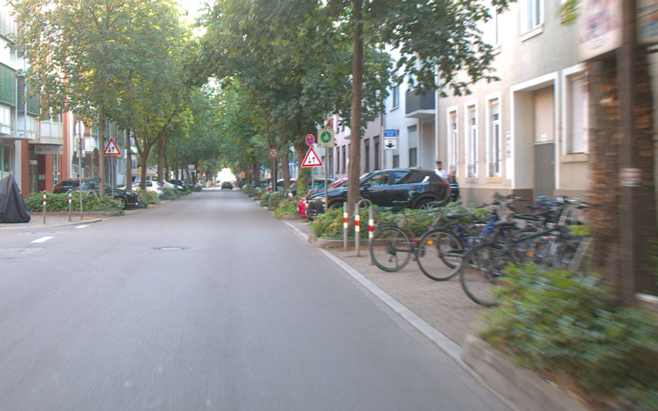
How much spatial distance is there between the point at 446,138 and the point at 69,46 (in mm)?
15623

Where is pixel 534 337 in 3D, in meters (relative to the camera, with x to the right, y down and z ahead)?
(1.45, 0.88, 5.69)

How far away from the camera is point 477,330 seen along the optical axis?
23.0 ft

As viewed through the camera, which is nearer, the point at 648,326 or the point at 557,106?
the point at 648,326

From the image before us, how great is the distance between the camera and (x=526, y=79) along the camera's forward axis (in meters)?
23.0

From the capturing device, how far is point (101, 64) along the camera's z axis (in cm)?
3325

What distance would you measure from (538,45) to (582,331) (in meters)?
18.4

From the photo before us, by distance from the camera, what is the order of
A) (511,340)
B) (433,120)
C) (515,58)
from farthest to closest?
1. (433,120)
2. (515,58)
3. (511,340)

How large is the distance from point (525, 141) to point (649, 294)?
1913cm

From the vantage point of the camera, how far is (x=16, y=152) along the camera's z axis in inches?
1603

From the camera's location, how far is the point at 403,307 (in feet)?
30.7

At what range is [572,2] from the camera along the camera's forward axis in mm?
6072

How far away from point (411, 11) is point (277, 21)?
2856 millimetres

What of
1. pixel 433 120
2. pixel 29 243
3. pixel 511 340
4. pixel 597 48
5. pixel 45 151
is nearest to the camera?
pixel 597 48

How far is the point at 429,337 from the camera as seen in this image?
303 inches

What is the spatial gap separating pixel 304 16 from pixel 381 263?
826cm

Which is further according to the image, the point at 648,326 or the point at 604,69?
the point at 604,69

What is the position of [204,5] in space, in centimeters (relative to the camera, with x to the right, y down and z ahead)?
(-282, -431, 1752)

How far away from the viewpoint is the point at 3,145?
3841cm

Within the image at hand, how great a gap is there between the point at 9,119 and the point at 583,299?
3422 centimetres

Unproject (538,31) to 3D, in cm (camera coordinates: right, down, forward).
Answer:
(583, -463, 2220)

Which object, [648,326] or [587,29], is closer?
[648,326]

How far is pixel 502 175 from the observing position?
25.2 m
